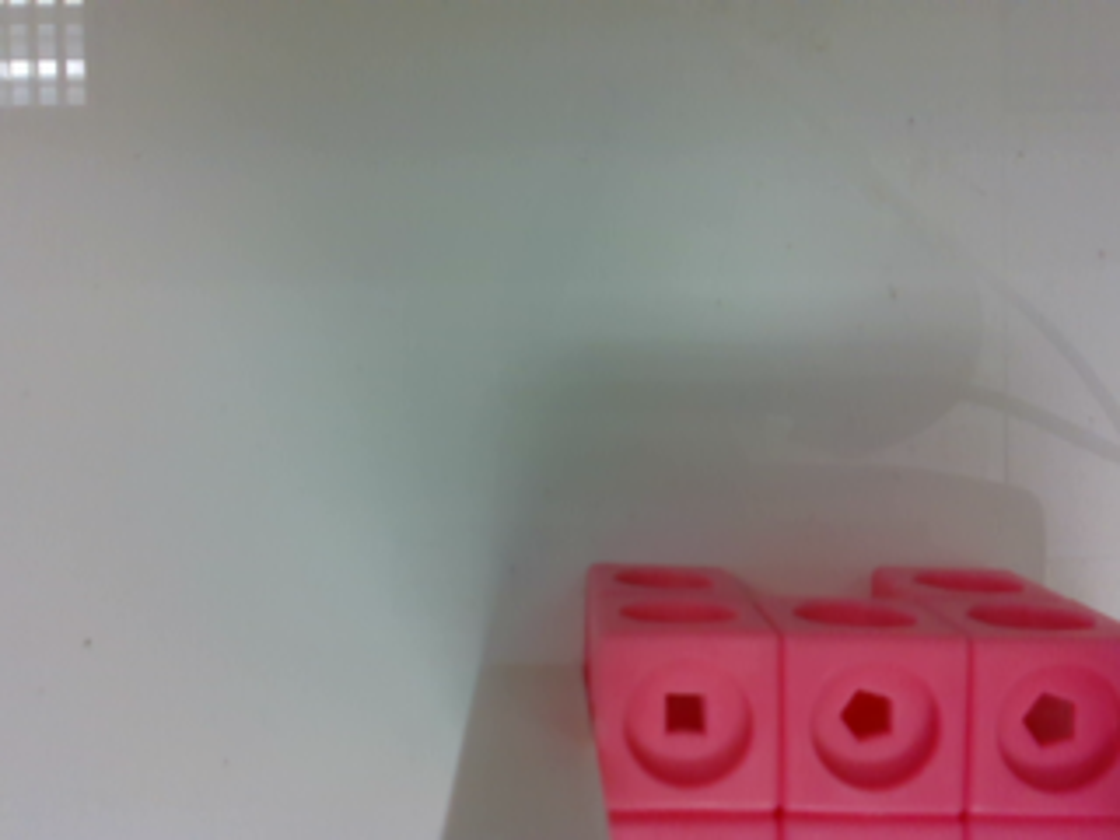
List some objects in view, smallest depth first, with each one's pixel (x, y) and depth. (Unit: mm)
- pink plastic cube: [680, 670]; 107 mm
- pink plastic cube: [873, 691]; 109 mm
- pink plastic cube: [1044, 708]; 112 mm
- pink plastic cube: [887, 582]; 137 mm

